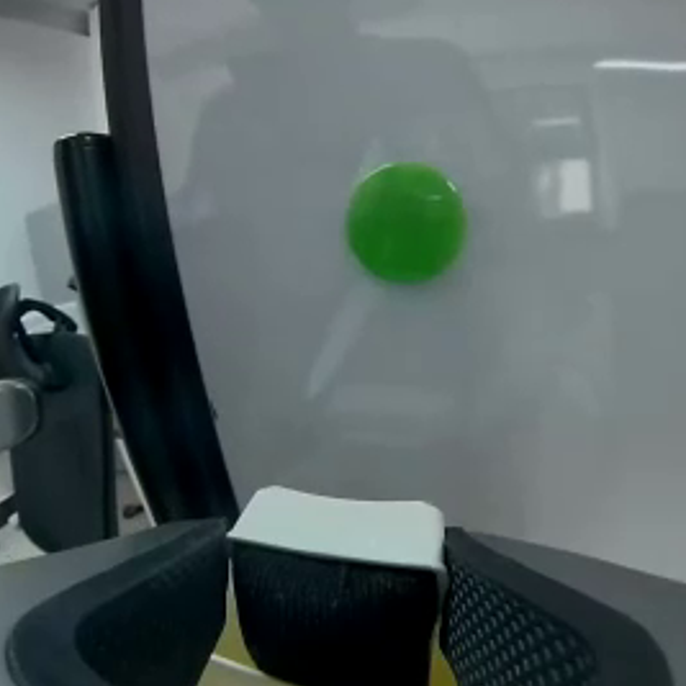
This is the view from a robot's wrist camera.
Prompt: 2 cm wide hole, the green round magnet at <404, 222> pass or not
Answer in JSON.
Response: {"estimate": false}

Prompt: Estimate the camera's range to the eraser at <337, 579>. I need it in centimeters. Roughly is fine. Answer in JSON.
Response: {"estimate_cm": 8}

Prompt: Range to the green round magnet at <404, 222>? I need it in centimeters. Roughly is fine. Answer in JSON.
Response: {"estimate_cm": 10}

